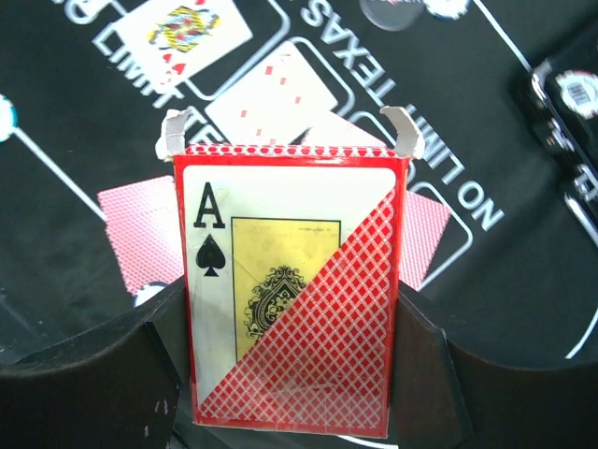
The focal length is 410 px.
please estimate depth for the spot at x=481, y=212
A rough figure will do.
14 inches
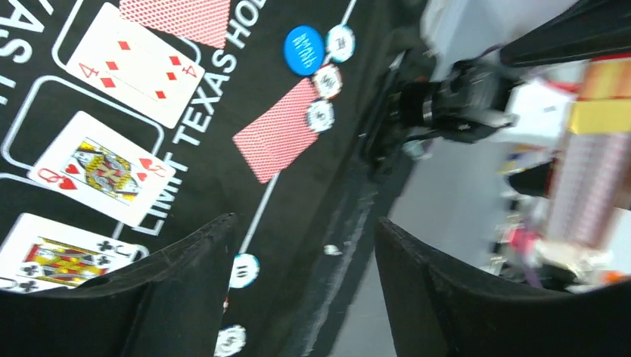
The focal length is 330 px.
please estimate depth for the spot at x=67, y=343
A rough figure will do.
2 inches
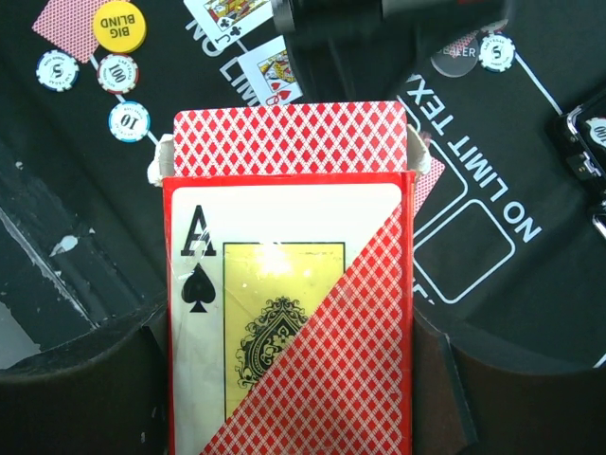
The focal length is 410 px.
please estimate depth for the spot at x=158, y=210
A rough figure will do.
16 inches
